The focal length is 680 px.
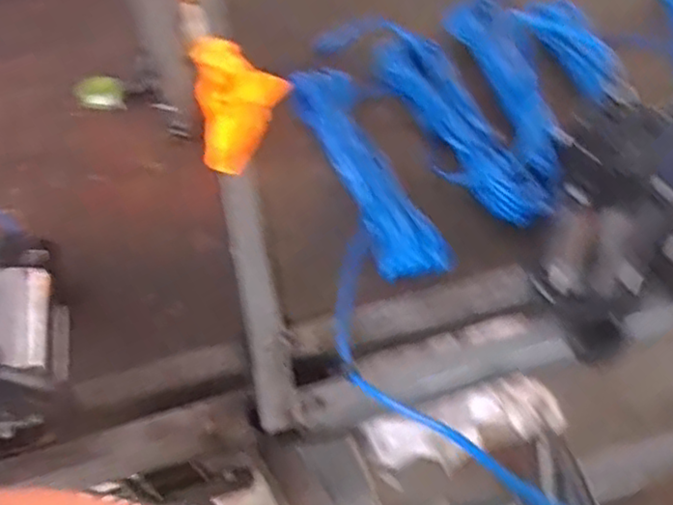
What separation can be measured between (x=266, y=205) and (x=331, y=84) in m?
0.194

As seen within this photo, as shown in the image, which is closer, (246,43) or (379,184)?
(379,184)

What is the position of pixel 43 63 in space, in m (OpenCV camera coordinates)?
(-0.467, -0.304, 1.122)

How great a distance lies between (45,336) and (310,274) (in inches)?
11.58

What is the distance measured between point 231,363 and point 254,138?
1.072ft

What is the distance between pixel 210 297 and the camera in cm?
86.1

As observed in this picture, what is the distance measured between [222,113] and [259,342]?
13.19 inches

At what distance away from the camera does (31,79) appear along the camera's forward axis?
3.722 feet

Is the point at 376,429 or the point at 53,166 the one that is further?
the point at 376,429

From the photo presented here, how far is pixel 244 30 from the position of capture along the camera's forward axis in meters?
1.235

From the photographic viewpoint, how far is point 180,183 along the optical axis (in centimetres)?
90.6

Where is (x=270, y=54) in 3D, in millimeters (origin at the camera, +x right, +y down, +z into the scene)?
(-122, -369, 1273)

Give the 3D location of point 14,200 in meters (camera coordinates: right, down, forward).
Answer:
(-0.419, -0.068, 0.919)

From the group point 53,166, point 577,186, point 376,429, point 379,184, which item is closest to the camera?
point 577,186

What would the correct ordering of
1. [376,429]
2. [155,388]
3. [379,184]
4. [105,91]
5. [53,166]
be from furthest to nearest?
[376,429] → [105,91] → [53,166] → [379,184] → [155,388]

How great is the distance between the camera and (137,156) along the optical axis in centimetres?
91.1

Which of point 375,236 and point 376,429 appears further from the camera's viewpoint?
point 376,429

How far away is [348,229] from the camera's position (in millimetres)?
811

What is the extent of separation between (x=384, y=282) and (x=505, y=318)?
0.140 metres

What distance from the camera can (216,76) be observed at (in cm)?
89.2

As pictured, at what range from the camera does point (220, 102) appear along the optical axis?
0.899m

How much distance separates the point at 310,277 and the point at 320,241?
0.049m

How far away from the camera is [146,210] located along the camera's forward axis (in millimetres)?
896
